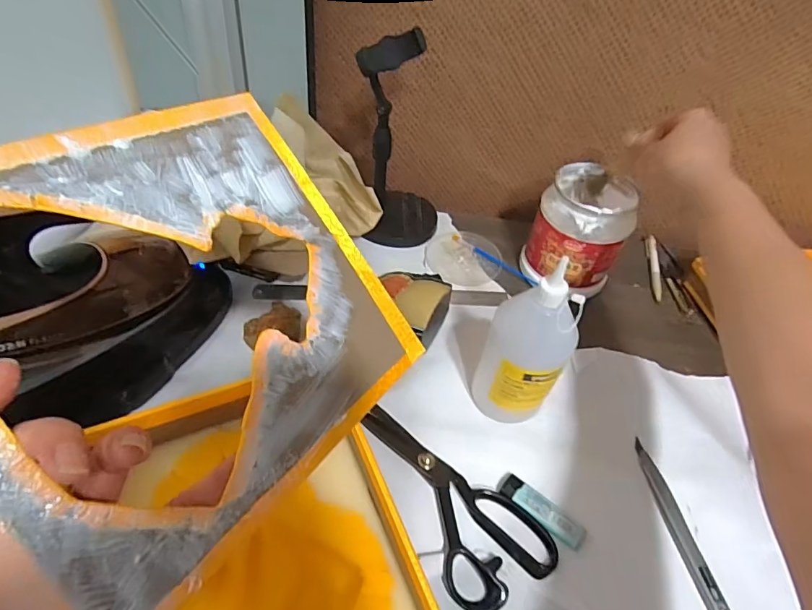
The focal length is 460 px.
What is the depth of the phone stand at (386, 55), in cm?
60.0
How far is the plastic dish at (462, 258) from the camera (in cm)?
64.4
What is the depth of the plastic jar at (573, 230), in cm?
59.2
